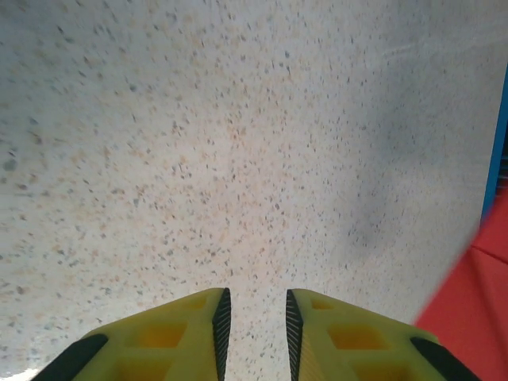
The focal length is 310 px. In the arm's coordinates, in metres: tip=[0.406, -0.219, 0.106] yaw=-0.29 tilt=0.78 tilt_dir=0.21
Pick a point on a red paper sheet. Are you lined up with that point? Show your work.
Red paper sheet: pixel (476, 309)
Where the gripper would land if lowered vertically: (143, 236)
Gap right in the image ≈ 0.167 m
Gap up in the image ≈ -0.055 m
Image right, in the arm's axes = (cos(yaw), sin(yaw)) = (cos(-0.29), sin(-0.29)) = (0.958, -0.286)
Image up, in the arm's axes = (-sin(yaw), cos(yaw)) = (0.286, 0.958)
Move = gap right * image right + gap up * image up = 0.167 * (0.958, -0.286) + (-0.055) * (0.286, 0.958) = (0.144, -0.100) m
New position = tip + move = (0.406, -0.219) + (0.144, -0.100) = (0.550, -0.319) m
Distance to move = sqrt(0.144^2 + (-0.100)^2) = 0.175 m
Lined up (within 0.02 m)? 0.175 >= 0.02, so no
